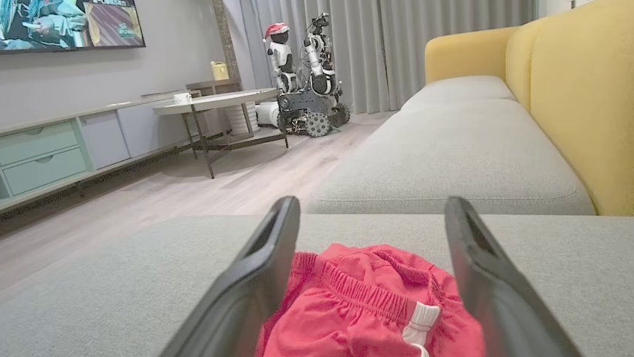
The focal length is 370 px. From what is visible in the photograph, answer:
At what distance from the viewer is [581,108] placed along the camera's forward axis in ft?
2.304

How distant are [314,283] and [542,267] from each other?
0.225 meters

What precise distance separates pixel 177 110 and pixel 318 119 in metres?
1.158

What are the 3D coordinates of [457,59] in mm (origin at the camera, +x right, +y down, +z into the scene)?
(1058, -900, 2667)

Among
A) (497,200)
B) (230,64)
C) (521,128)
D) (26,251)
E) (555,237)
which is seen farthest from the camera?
(230,64)

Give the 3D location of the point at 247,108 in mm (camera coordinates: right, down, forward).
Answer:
(-650, -664, 3639)

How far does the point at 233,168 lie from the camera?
2493mm

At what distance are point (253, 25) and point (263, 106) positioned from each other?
3.340 ft

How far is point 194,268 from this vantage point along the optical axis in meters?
0.477

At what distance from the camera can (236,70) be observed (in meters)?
3.563

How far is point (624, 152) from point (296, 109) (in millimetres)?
2929

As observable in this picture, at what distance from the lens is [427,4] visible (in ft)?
11.062

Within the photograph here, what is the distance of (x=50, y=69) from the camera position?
2.408 metres

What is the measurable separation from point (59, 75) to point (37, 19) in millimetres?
328

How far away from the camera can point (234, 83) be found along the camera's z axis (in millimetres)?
3382

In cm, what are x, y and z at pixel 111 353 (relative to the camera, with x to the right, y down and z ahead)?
(-18.7, 16.0, 36.0)

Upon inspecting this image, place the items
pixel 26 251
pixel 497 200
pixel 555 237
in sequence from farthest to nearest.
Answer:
1. pixel 26 251
2. pixel 497 200
3. pixel 555 237

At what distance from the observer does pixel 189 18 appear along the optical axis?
3.437m

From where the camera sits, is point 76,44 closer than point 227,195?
No

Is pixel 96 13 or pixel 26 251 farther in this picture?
pixel 96 13

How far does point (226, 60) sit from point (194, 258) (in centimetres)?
333.8

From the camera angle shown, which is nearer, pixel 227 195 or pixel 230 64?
pixel 227 195

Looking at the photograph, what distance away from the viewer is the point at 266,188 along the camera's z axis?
6.614 ft
